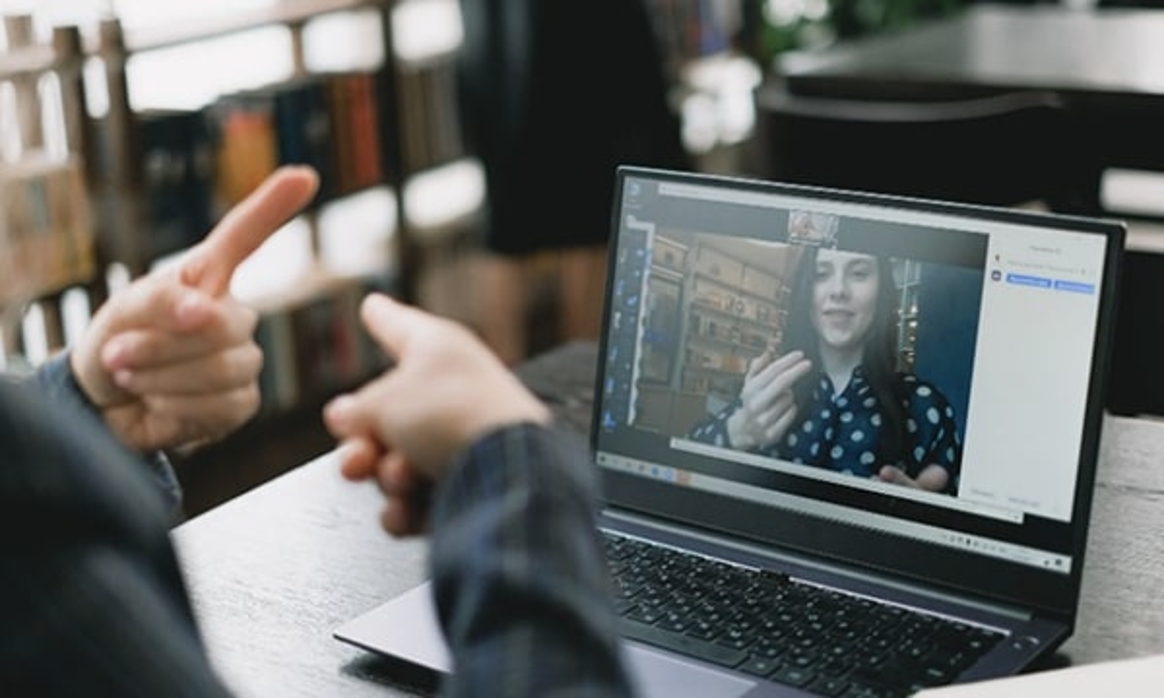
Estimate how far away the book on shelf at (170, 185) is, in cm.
357.4
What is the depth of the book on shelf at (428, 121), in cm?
421.1
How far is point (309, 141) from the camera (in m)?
3.885
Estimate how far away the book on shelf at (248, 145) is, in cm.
373.1
